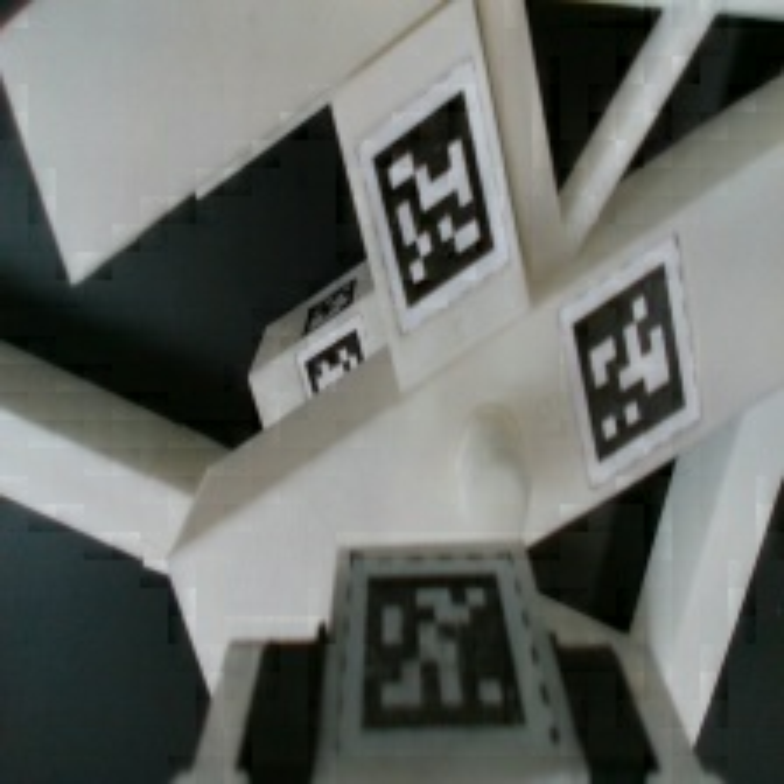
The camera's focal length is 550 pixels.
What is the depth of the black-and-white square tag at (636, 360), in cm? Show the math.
Real size ≈ 2.5 cm
Opposite edges: (573, 370), (691, 353)
Size in the image = √((691 − 573)² + (370 − 353)²) = 119 px
Depth = focal length × real size ÷ size in the image = 550 × 2.5 ÷ 119 = 11.6 cm
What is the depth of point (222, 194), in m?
0.210
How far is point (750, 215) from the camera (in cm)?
11.3
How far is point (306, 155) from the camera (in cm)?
20.9
